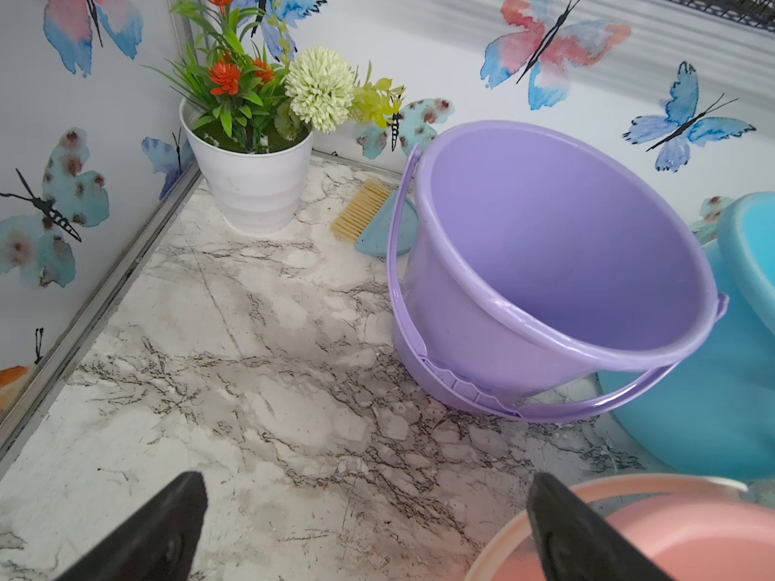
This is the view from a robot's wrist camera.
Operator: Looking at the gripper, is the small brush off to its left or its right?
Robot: Right
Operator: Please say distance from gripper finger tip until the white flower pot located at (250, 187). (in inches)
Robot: Roughly 12 inches
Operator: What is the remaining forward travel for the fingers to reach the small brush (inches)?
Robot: Roughly 15 inches
